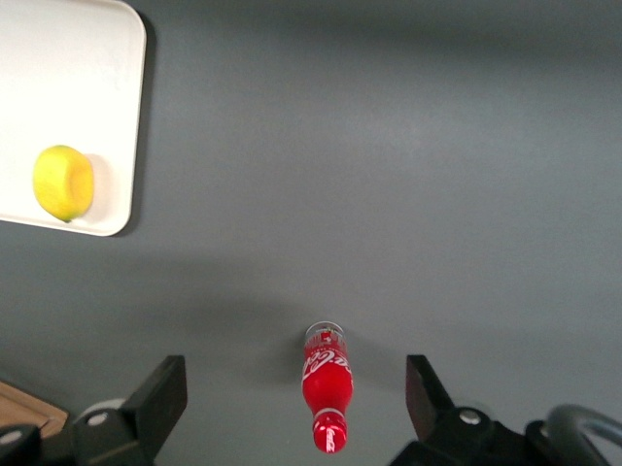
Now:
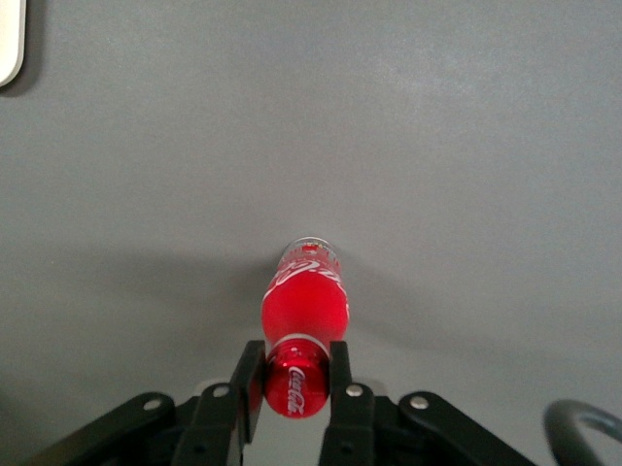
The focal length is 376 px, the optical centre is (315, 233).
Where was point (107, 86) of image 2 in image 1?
[182, 229]
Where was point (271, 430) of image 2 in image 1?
[301, 453]
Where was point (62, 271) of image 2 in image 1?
[152, 352]
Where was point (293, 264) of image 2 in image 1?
[319, 354]
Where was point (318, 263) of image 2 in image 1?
[333, 352]
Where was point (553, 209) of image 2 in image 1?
[484, 294]
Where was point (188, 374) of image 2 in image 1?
[241, 417]
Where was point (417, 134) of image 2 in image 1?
[391, 251]
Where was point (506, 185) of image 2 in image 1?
[452, 281]
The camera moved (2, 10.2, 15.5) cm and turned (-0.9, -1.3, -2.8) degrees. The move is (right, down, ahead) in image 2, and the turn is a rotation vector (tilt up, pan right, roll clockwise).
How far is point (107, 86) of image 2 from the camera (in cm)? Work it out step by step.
In image 1: (182, 229)
Lens distortion: small
Without the rotation = (182, 229) rotated by (0.9, 1.3, 2.8) degrees = (192, 217)
Shift in y = 217 - 86 = 131 px
Pixels from centre = 217 - 233 = -16 px
Depth = (focal length · move down - pixels from centre · move ahead) / shift = (376 · 10.2 - (-16) · 15.5) / 131 = (3835.2 - (-248)) / 131 = 4083.2 / 131 = 31.2 cm
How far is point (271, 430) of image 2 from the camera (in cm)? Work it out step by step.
In image 1: (301, 453)
Lens distortion: small
Without the rotation = (301, 453) rotated by (0.9, 1.3, 2.8) degrees = (299, 444)
Shift in x = 299 - 271 = 28 px
Pixels from centre = 299 - 315 = -16 px
Depth = (focal length · move right - pixels from centre · move ahead) / shift = (376 · 2 - (-16) · 15.5) / 28 = (752 - (-248)) / 28 = 1000 / 28 = 35.7 cm
